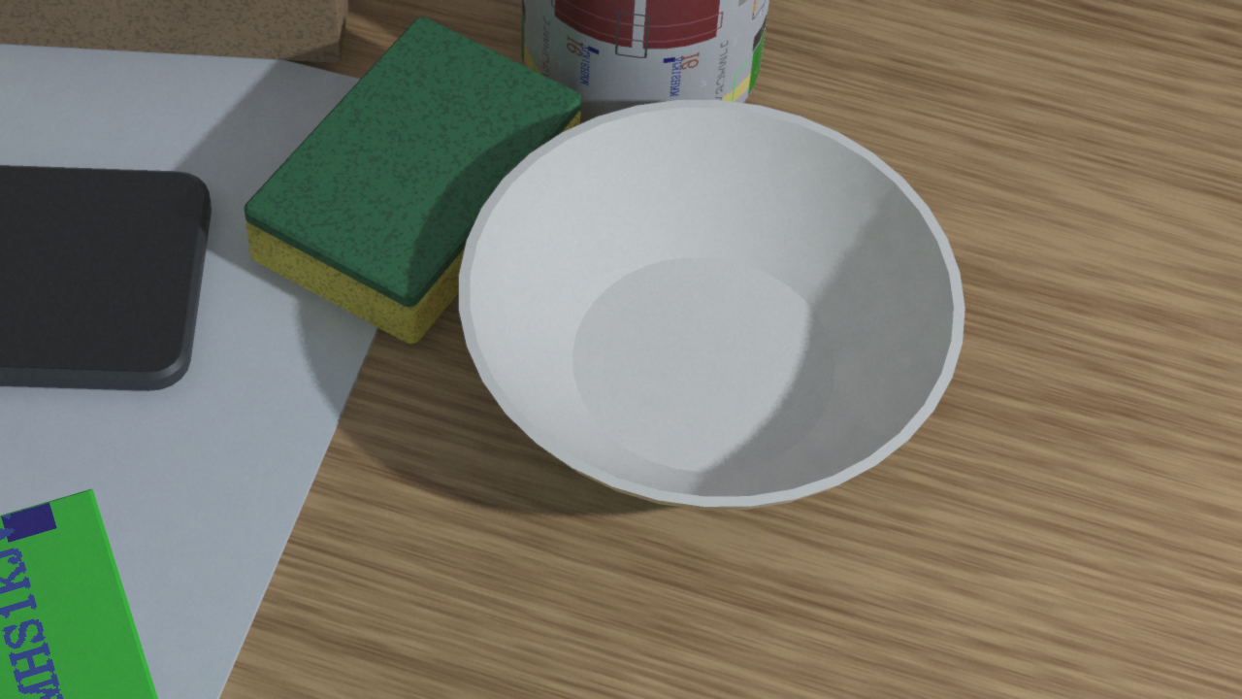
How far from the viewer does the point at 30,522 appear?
451mm

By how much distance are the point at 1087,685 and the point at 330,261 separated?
23.5cm

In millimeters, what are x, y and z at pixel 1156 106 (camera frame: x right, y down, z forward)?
(165, -75, 763)

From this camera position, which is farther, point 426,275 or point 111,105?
point 111,105

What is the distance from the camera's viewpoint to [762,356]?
69.7 cm

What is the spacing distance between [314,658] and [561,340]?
0.383ft

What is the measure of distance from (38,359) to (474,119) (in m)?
0.141

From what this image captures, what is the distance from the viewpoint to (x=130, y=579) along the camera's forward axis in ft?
2.131

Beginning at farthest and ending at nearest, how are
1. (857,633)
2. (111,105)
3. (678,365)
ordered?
(111,105) > (678,365) > (857,633)

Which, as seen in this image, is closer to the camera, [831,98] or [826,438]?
[826,438]

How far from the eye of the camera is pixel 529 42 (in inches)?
29.10

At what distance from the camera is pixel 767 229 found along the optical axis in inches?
28.13

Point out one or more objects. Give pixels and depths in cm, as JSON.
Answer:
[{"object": "sponge", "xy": [404, 177], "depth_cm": 70.1}]

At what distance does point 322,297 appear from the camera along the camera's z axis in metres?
0.703

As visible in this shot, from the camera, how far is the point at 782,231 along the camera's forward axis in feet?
2.340

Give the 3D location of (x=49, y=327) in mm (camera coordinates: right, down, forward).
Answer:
(-158, -6, 685)

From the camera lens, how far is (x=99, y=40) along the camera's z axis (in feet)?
2.466

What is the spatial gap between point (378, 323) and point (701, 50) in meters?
0.122
